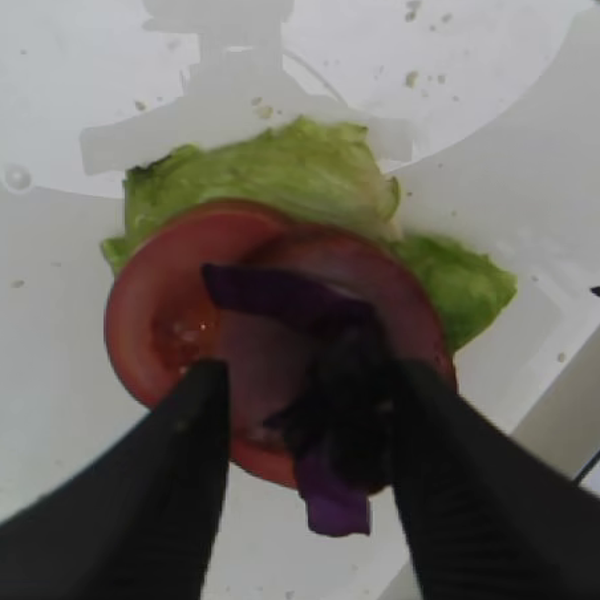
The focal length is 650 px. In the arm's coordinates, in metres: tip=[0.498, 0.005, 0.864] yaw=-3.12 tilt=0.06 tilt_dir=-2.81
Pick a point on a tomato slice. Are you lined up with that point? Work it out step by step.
Tomato slice: pixel (167, 321)
Where the gripper would land: (309, 389)
Offset right in the image ≈ -0.032 m
Offset up in the image ≈ -0.001 m
Image right, in the arm's axes = (cos(yaw), sin(yaw)) = (cos(-3.12), sin(-3.12)) = (-1.000, -0.022)
Image up, in the arm's axes = (-sin(yaw), cos(yaw)) = (0.022, -1.000)
Move = offset right × image right + offset up × image up = -0.032 × (-1.000, -0.022) + (-0.001) × (0.022, -1.000) = (0.032, 0.002) m
Goal = tip + move = (0.498, 0.005) + (0.032, 0.002) = (0.530, 0.007) m
Distance to move = √(0.032² + 0.002²) = 0.032 m
Lined up (within 0.02 m)? 0.032 ≥ 0.02, so no
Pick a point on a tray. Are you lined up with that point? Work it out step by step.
Tray: pixel (0, 408)
Where the gripper would land: (309, 389)
Offset right in the image ≈ -0.088 m
Offset up in the image ≈ -0.042 m
Image right, in the arm's axes = (cos(yaw), sin(yaw)) = (cos(-3.12), sin(-3.12)) = (-1.000, -0.022)
Image up, in the arm's axes = (-sin(yaw), cos(yaw)) = (0.022, -1.000)
Move = offset right × image right + offset up × image up = -0.088 × (-1.000, -0.022) + (-0.042) × (0.022, -1.000) = (0.087, 0.044) m
Goal = tip + move = (0.498, 0.005) + (0.087, 0.044) = (0.585, 0.049) m
Distance to move = √(0.087² + 0.044²) = 0.097 m
Lined up (within 0.02 m)? 0.097 ≥ 0.02, so no
